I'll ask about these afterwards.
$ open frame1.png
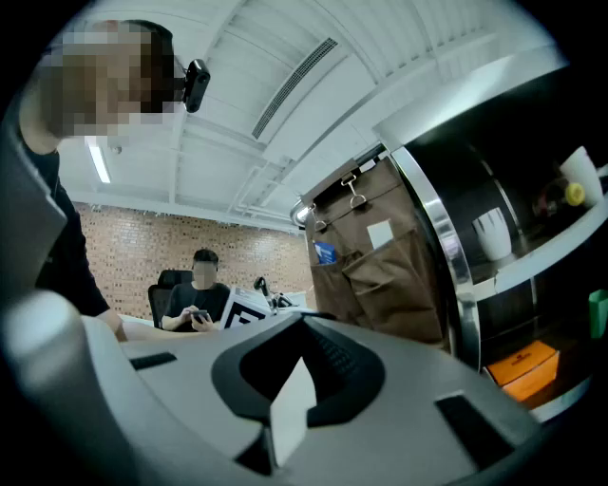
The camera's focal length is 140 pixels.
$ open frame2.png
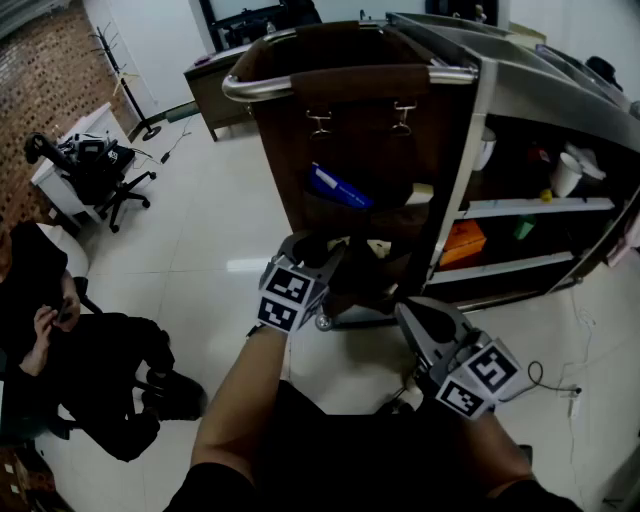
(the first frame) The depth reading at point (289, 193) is 285 centimetres.
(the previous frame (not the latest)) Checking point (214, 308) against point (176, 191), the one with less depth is point (214, 308).
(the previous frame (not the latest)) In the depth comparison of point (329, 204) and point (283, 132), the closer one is point (329, 204).
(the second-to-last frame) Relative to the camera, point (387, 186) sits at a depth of 23 centimetres.
